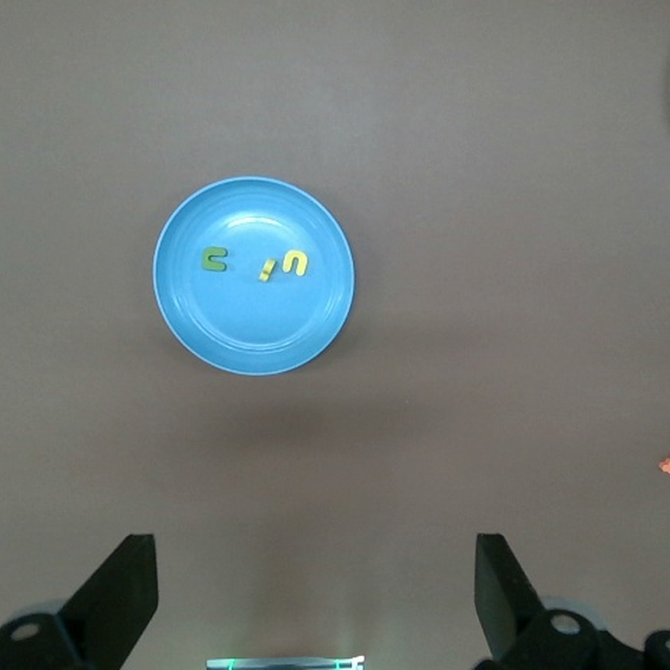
What horizontal-and-vertical displacement aligns the gripper with the blue plate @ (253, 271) in centimeters? -> 9.1 left, 9.9 up
How much more forward travel do the fingers need to be level with the blue plate in centimeters? Just the number. -> 39.9
